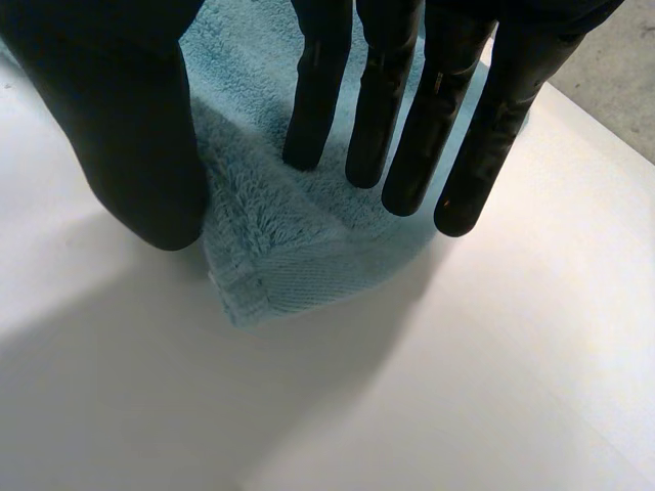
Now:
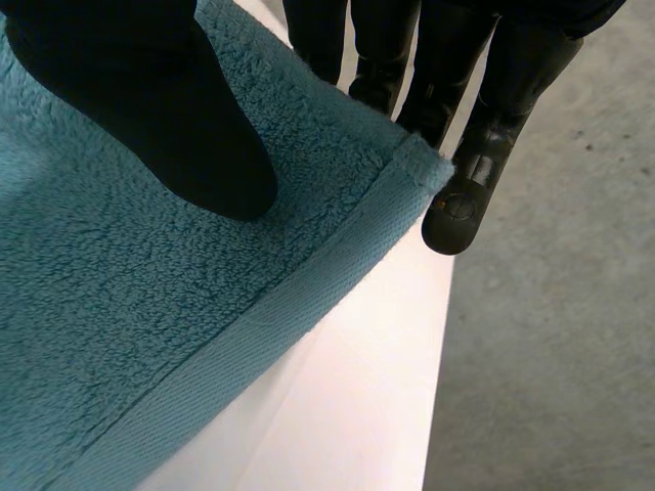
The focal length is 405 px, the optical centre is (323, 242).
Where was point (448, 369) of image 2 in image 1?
out of view
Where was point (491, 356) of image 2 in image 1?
out of view
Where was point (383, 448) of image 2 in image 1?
out of view
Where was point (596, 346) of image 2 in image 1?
out of view
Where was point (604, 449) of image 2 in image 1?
out of view
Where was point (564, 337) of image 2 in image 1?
out of view
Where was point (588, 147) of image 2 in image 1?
out of view
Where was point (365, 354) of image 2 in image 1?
out of view
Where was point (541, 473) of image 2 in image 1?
out of view
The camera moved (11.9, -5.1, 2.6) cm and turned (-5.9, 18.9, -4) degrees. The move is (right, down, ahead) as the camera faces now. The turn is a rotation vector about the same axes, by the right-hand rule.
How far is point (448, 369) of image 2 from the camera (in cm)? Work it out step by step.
In image 1: out of view, so can't triangulate
Depth ≈ 77.0 cm
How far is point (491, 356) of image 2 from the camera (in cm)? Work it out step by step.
In image 1: out of view, so can't triangulate
Depth ≈ 71.7 cm
